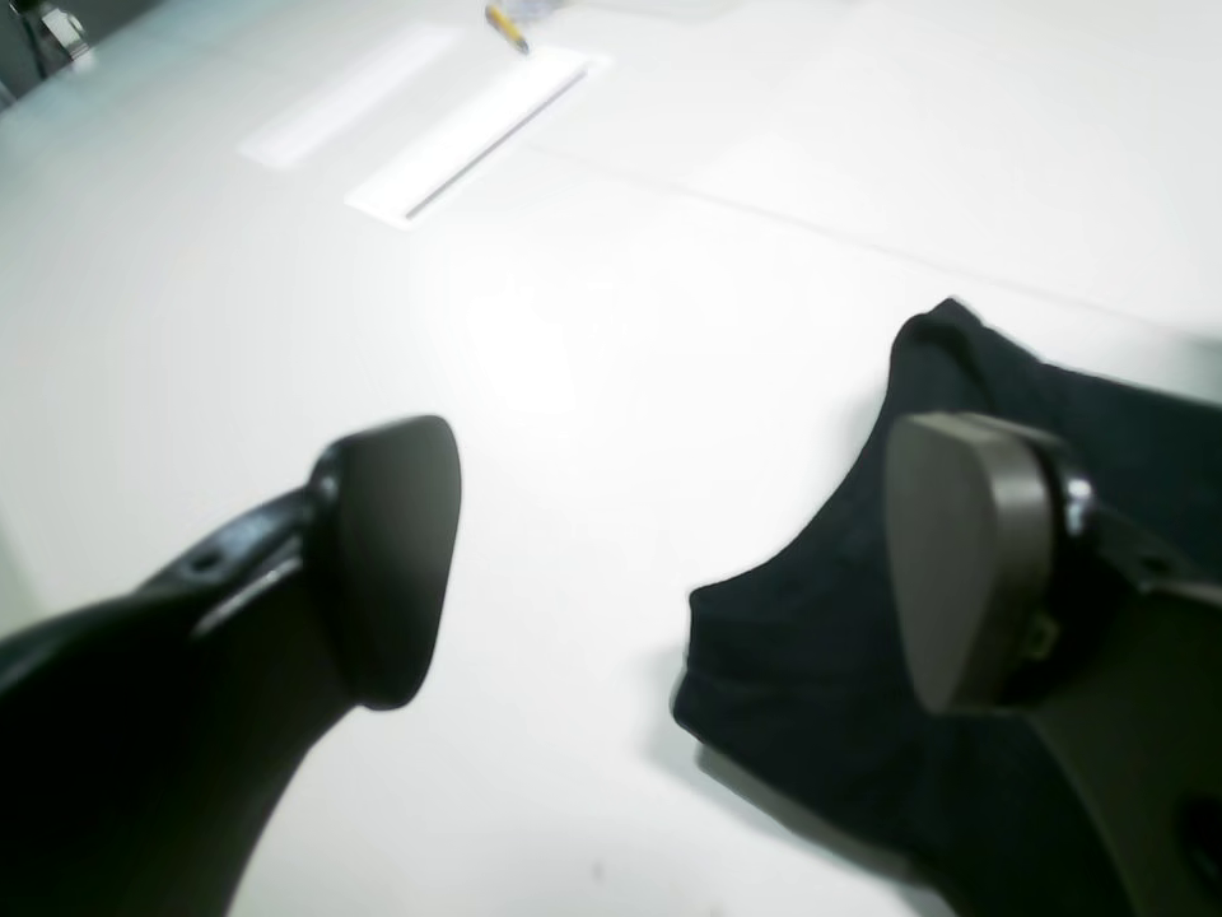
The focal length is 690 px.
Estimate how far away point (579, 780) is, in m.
0.257
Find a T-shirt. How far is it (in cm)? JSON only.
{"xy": [822, 637], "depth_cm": 24.6}
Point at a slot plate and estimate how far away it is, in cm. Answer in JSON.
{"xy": [472, 127], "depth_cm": 56.1}
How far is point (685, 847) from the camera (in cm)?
23.6
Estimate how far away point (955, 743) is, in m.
0.217
